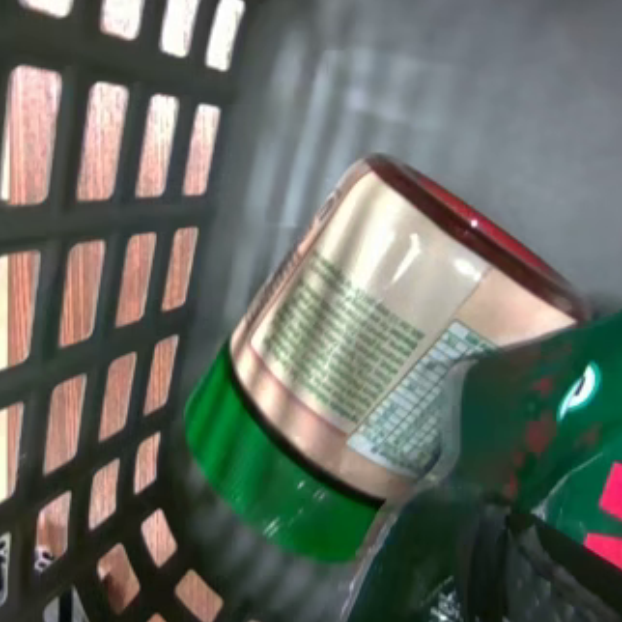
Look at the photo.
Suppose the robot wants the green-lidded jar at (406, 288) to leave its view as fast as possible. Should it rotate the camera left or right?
left
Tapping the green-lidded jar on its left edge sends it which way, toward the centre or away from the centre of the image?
away from the centre
